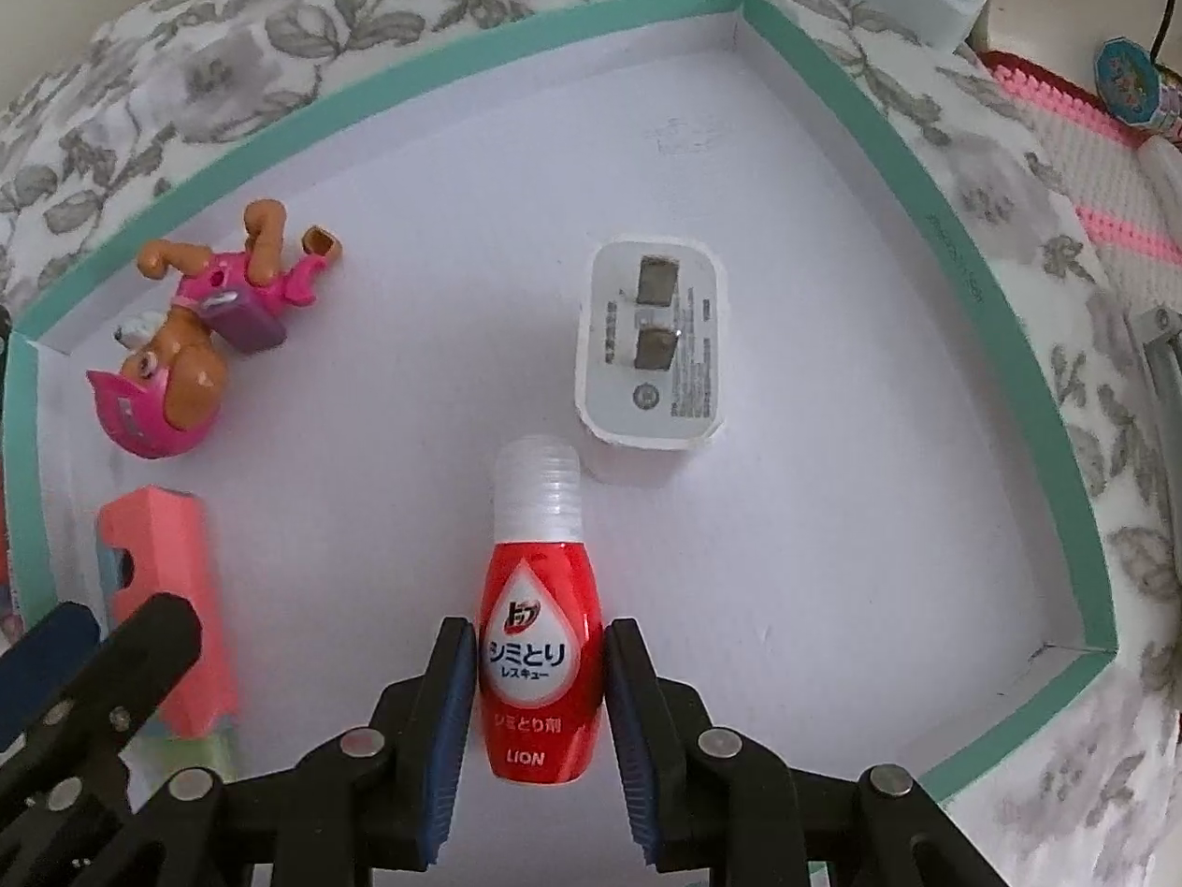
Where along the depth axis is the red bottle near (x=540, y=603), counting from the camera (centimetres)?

Around 11.1 cm.

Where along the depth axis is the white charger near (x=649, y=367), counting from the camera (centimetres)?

Around 9.6 cm.

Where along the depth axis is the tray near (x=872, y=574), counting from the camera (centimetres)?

Around 12.4 cm.

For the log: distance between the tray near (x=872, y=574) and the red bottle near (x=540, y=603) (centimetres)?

Straight line: 8.4 cm.

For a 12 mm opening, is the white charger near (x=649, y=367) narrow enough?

no

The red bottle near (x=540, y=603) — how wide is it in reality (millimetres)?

I'd say 24 mm.

